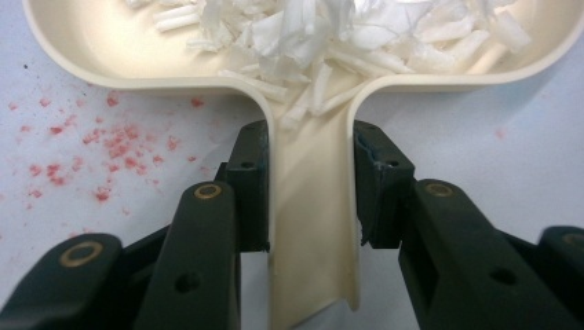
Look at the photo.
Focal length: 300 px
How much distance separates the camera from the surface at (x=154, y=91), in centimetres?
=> 9.2 centimetres or so.
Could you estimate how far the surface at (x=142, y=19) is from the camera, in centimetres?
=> I'd say 10.4 centimetres.
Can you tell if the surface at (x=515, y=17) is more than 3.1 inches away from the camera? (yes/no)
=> Yes.
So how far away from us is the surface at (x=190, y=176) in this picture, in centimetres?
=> Somewhere near 11.2 centimetres.
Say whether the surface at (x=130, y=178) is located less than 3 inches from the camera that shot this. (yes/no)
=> No.
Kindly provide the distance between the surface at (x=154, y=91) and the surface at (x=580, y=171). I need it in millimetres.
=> It's about 150 millimetres.
